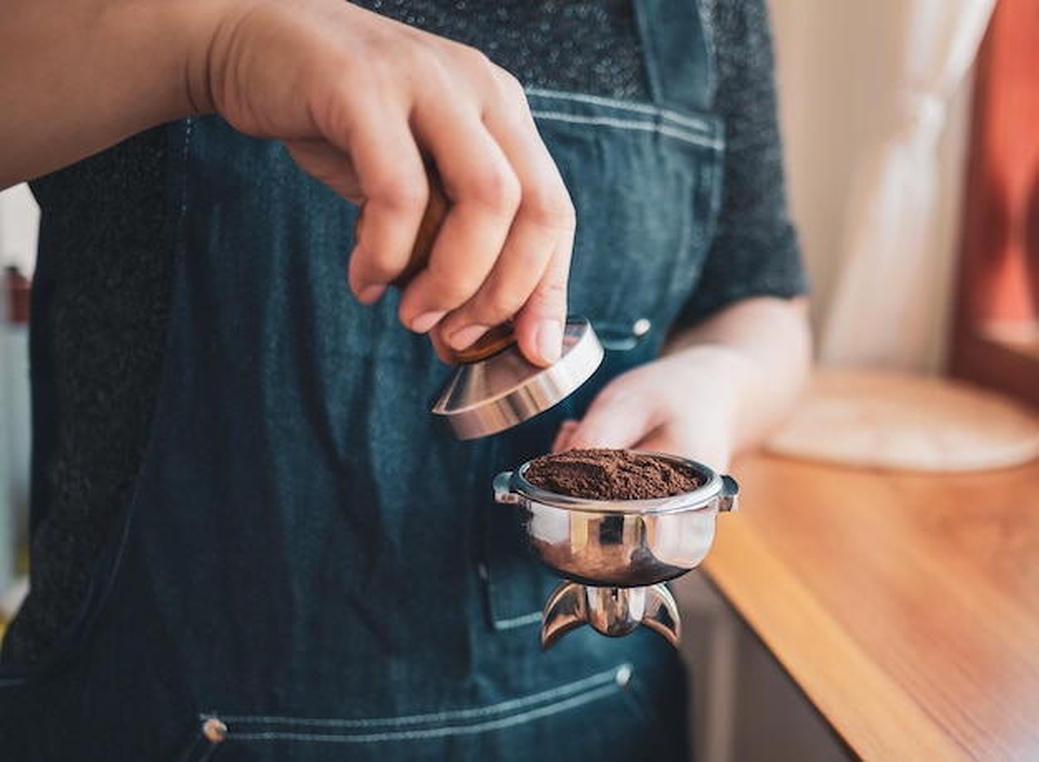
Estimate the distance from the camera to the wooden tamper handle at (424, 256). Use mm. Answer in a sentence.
In camera coordinates, the wooden tamper handle at (424, 256) has a depth of 497 millimetres.
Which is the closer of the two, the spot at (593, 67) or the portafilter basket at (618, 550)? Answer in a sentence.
Comparing how far the spot at (593, 67) and the portafilter basket at (618, 550) are from the camera, the nearer is the portafilter basket at (618, 550).
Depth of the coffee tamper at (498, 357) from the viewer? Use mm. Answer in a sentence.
The coffee tamper at (498, 357) has a depth from the camera of 537 millimetres.
